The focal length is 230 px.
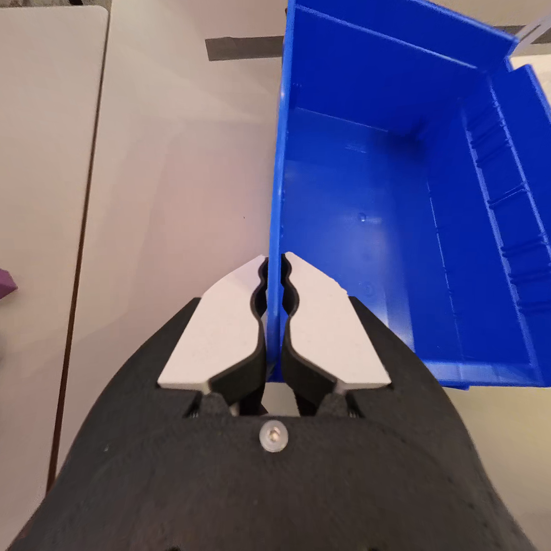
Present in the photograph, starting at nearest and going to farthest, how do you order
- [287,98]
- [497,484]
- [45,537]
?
[45,537] < [287,98] < [497,484]

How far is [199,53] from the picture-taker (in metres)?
0.333

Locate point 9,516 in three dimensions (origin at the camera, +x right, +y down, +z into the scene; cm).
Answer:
(-20.2, 18.3, 17.6)

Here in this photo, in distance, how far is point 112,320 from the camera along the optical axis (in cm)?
21.6

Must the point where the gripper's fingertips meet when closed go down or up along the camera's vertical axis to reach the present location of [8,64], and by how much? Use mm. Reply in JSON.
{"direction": "up", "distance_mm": 285}

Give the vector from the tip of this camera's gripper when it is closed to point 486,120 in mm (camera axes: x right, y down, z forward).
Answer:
(202, -138, 79)

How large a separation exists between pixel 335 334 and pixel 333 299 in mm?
19

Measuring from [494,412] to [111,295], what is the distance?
363mm

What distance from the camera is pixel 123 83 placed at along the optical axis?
31.1 cm

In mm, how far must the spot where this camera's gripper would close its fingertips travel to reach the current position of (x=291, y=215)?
99

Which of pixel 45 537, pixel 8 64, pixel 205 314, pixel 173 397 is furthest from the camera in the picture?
pixel 8 64

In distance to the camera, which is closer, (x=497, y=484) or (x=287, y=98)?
(x=287, y=98)

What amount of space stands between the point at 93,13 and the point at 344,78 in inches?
17.07

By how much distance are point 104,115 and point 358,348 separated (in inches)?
15.66

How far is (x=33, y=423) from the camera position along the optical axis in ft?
0.639

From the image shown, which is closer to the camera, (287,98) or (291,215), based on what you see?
(287,98)

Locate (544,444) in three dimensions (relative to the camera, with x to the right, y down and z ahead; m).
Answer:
(0.226, 0.141, 0.194)

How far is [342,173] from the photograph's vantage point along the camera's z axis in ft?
0.837

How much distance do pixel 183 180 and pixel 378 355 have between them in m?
0.275

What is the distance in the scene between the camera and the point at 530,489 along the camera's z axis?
0.184m

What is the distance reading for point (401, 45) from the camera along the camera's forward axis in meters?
0.213

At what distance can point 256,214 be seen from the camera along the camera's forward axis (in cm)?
25.5

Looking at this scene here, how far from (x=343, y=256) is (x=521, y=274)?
5.31 inches

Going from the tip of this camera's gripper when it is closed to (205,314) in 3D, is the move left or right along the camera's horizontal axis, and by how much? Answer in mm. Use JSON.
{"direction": "left", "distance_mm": 26}

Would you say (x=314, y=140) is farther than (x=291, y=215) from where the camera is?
Yes

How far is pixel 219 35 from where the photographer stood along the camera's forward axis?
0.347m

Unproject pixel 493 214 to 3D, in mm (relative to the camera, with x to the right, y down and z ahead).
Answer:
(194, -54, 205)
